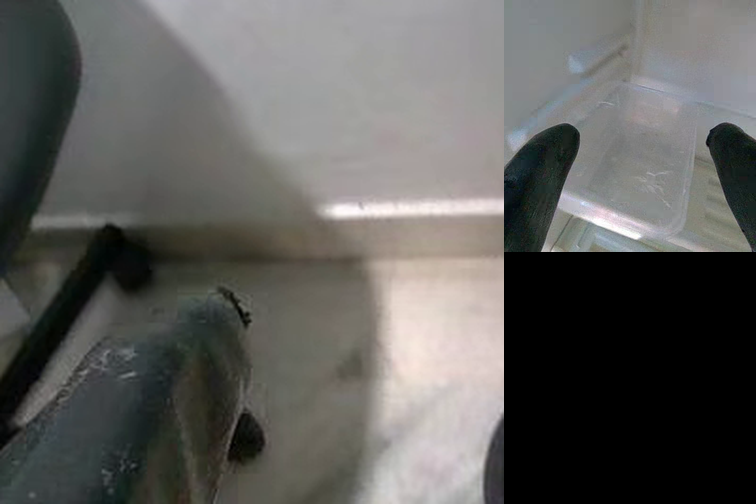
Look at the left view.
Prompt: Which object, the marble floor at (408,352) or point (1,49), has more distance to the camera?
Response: I'd go with the marble floor at (408,352).

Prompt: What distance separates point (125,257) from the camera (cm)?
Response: Somewhere near 104.5 centimetres.

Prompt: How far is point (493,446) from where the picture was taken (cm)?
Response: The camera is 78.0 centimetres from point (493,446).

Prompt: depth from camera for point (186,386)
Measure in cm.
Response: I'd say 7.8 centimetres.

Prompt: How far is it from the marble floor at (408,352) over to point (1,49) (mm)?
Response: The distance is about 525 millimetres.

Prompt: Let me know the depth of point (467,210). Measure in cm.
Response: I'd say 86.8 centimetres.

